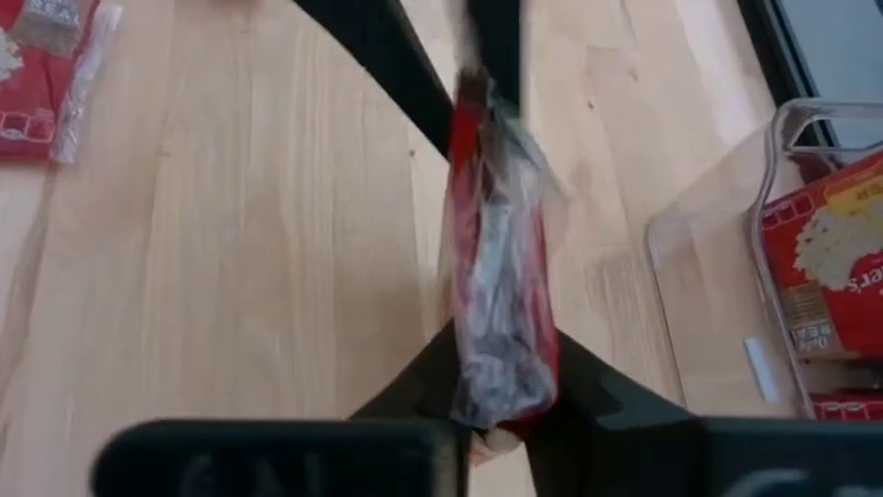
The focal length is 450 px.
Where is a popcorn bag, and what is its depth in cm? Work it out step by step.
Position in the image: (501, 184)
Edge pixels: (448, 248), (545, 250)
Size in pixels = √((545 − 448)² + (250 − 248)²) = 97 px
Actual size ≈ 1.7 cm
Depth = focal length × actual size ÷ size in pixels = 450 × 1.7 ÷ 97 = 7.9 cm
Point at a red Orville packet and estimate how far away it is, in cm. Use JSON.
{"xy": [35, 87], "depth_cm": 22.6}
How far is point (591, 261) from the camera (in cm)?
27.8
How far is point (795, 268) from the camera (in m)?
0.271
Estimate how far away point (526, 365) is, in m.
0.071
